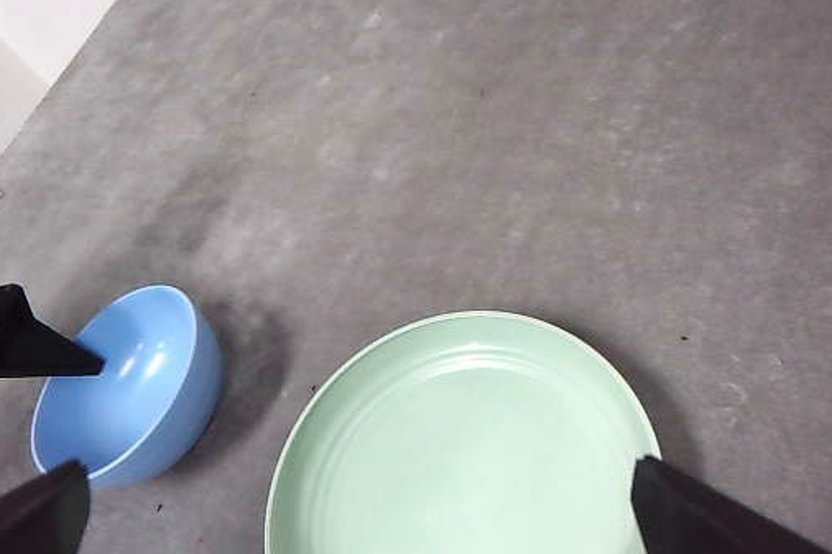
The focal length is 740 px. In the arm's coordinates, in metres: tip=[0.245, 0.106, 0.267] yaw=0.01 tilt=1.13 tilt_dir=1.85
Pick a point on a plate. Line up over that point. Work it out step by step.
Plate: pixel (462, 503)
Where the gripper would land: below the image
Gap right in the image ~ -0.067 m
Gap up in the image ~ 0.102 m
Image right, in the arm's axes = (cos(yaw), sin(yaw)) = (cos(0.01), sin(0.01)) = (1.000, 0.010)
Image up, in the arm's axes = (-sin(yaw), cos(yaw)) = (-0.010, 1.000)
Move = gap right * image right + gap up * image up = -0.067 * (1.000, 0.010) + 0.102 * (-0.010, 1.000) = (-0.068, 0.101) m
Target = tip + move = (0.245, 0.106) + (-0.068, 0.101) = (0.177, 0.207) m
Distance to move = sqrt((-0.068)**2 + 0.101**2) = 0.122 m
Lined up before moving (within 0.02 m)? 0.122 >= 0.02, so no
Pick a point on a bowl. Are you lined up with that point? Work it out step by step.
Bowl: pixel (134, 387)
Where the gripper would land: below the image
Gap right in the image ~ -0.286 m
Gap up in the image ~ 0.222 m
Image right, in the arm's axes = (cos(yaw), sin(yaw)) = (cos(0.01), sin(0.01)) = (1.000, 0.010)
Image up, in the arm's axes = (-sin(yaw), cos(yaw)) = (-0.010, 1.000)
Move = gap right * image right + gap up * image up = -0.286 * (1.000, 0.010) + 0.222 * (-0.010, 1.000) = (-0.288, 0.219) m
Target = tip + move = (0.245, 0.106) + (-0.288, 0.219) = (-0.043, 0.325) m
Distance to move = sqrt((-0.288)**2 + 0.219**2) = 0.362 m
Lined up (within 0.02 m)? 0.362 >= 0.02, so no
